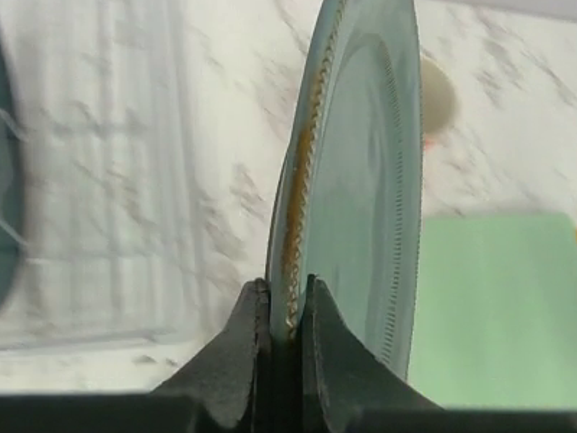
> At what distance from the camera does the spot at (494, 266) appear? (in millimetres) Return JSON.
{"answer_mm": 562}
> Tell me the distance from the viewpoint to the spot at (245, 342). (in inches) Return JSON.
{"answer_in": 3.8}
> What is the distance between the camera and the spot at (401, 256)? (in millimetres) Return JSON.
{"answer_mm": 242}
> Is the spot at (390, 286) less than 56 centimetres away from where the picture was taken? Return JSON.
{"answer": true}
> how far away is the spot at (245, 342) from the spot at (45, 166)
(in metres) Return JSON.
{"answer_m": 0.428}
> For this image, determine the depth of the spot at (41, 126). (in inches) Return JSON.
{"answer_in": 18.9}
